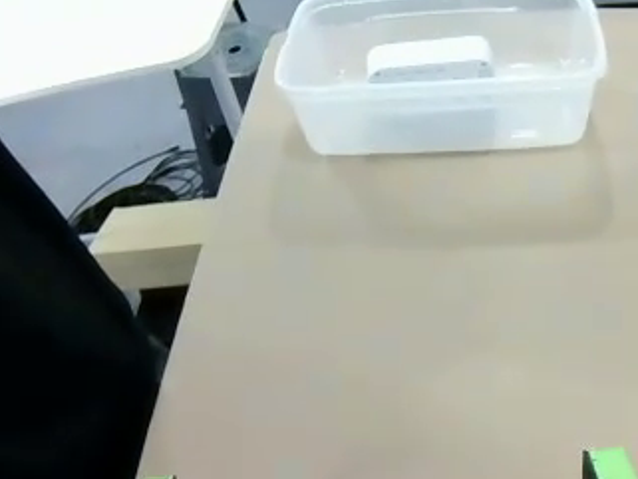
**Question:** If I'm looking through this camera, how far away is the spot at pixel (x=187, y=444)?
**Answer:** 0.561 m

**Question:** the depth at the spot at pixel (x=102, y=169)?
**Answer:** 2.413 m

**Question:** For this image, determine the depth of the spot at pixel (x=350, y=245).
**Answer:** 0.674 m

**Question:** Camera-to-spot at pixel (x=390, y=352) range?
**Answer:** 0.582 m

